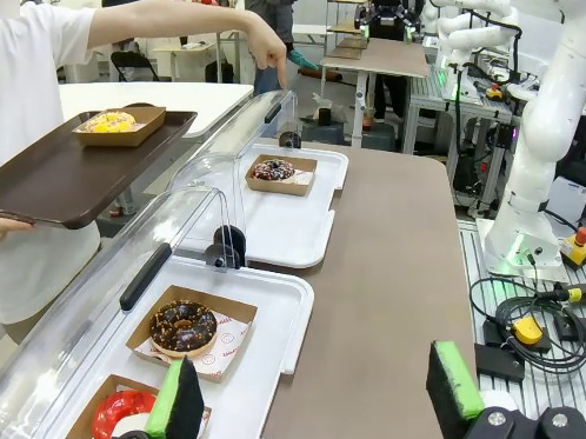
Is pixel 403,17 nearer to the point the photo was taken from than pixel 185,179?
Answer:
No.
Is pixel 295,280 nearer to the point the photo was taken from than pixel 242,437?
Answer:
No.
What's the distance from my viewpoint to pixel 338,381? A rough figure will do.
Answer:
52 cm.
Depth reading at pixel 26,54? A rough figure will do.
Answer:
57 cm.
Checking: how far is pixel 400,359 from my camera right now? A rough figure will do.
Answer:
56 cm.
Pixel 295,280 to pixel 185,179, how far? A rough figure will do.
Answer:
23 cm.
